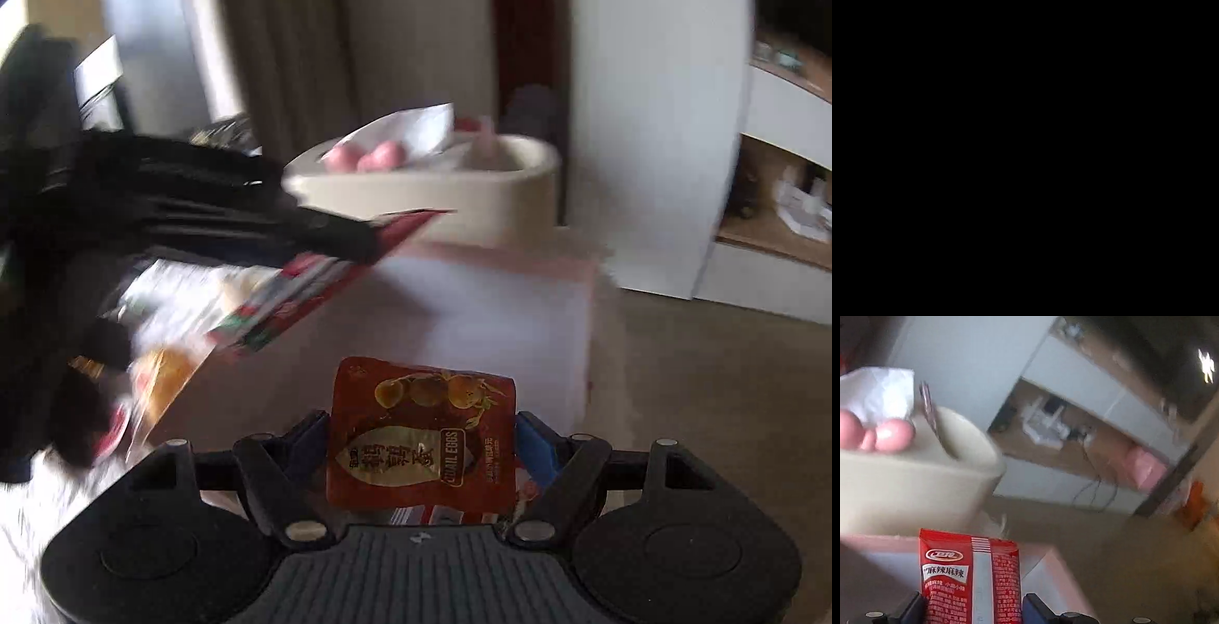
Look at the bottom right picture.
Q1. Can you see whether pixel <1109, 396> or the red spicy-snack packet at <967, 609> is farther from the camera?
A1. Pixel <1109, 396>

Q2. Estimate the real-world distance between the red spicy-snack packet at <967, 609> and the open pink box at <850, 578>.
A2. 0.10 meters

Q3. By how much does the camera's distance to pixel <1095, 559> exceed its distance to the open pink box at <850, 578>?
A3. 1.44 meters

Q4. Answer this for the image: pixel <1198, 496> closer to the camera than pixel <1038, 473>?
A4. No

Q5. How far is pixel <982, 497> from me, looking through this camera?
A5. 0.26 meters

